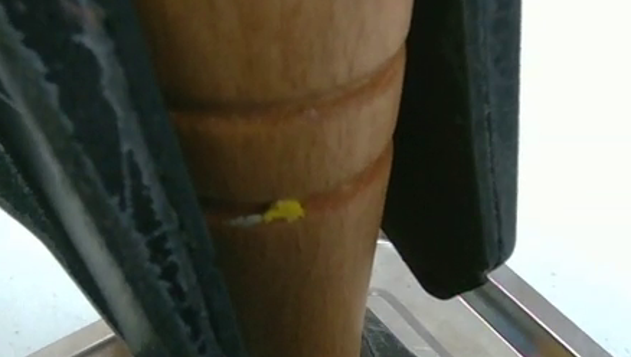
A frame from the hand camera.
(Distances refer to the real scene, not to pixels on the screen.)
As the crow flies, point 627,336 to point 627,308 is 1.4 centimeters.
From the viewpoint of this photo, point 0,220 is 29.9 centimeters away.
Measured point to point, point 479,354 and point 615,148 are 14.7 centimeters apart.
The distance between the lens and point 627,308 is 24.9 centimeters.
